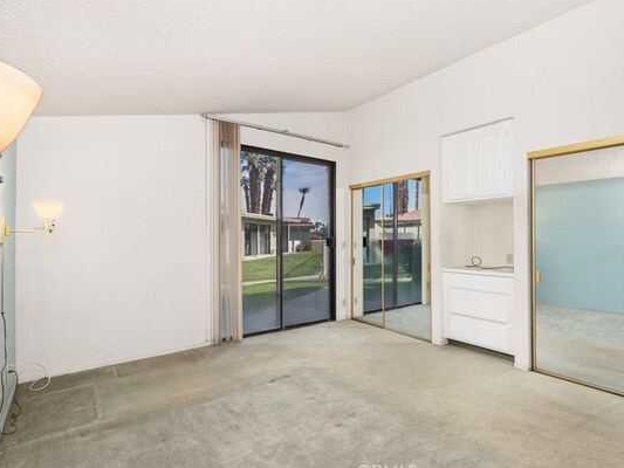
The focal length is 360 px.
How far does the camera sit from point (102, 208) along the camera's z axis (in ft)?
11.5

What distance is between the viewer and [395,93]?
4.54 metres

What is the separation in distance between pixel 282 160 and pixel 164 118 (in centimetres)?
152

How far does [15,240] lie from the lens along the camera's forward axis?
10.3 feet

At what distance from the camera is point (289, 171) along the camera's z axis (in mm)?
4884

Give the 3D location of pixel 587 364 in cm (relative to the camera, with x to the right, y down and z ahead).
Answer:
(229, 109, 292)

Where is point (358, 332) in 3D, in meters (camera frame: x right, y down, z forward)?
(0.60, 1.26, 4.58)

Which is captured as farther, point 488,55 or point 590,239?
point 488,55

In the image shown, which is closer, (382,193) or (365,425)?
(365,425)

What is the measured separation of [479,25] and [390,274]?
303 centimetres

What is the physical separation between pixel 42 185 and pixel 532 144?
4.34 m

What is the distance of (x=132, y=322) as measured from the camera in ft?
12.0

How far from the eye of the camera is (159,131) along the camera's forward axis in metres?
3.80

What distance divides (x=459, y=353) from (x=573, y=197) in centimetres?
185

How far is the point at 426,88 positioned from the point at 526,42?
1.12 m

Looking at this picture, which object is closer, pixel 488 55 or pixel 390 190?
pixel 488 55

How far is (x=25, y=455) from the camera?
2129mm

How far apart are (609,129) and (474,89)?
4.28 ft

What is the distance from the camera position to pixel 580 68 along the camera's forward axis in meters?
2.82

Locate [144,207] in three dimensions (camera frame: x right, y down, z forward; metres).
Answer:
(-1.69, -0.27, 3.71)

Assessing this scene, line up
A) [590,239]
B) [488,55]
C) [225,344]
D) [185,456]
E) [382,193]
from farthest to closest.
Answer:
[382,193] → [225,344] → [488,55] → [590,239] → [185,456]

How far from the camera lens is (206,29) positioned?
2.19 metres

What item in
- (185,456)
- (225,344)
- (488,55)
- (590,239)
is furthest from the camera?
(225,344)
